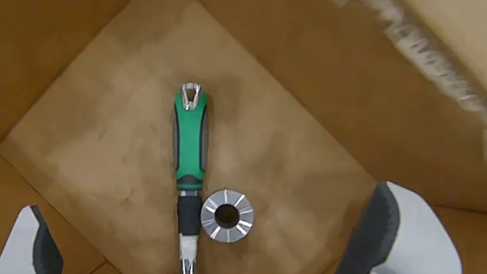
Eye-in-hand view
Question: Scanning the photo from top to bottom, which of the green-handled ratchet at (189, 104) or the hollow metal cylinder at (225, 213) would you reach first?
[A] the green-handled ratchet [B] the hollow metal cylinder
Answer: [A] the green-handled ratchet

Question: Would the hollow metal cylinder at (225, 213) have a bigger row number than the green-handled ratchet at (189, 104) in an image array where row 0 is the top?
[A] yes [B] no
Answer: [A] yes

